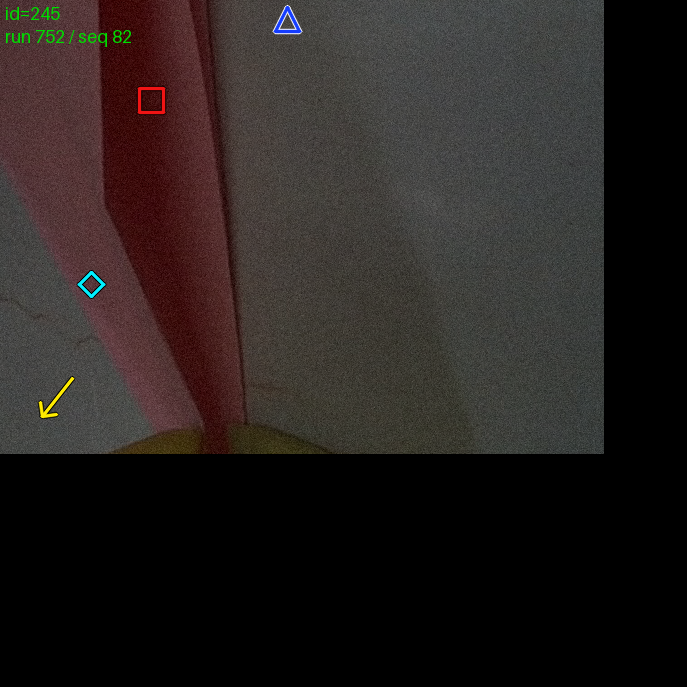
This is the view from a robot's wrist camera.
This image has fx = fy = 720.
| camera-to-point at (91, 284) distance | 107 mm |
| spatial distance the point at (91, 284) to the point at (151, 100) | 37 mm |
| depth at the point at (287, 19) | 68 mm |
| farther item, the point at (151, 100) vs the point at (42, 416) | the point at (42, 416) |
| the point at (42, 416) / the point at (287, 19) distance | 101 mm |
